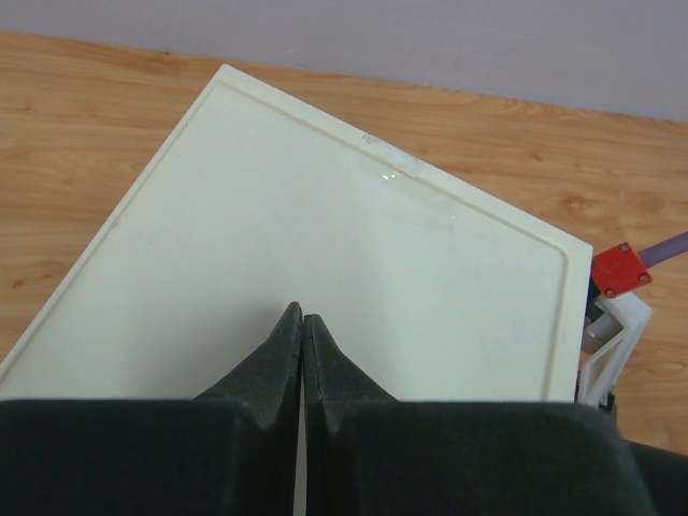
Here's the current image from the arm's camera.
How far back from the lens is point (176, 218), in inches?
6.5 in
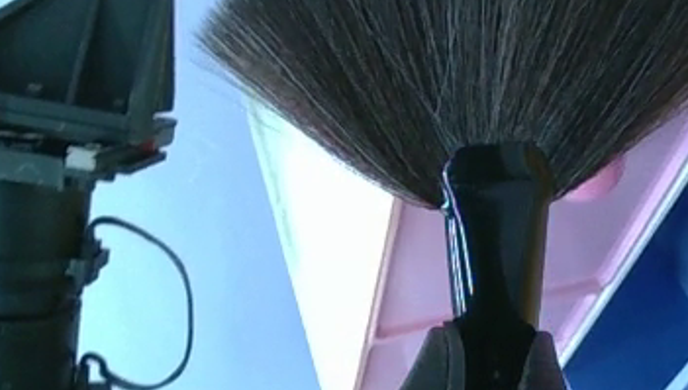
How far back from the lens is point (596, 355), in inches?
12.1 in
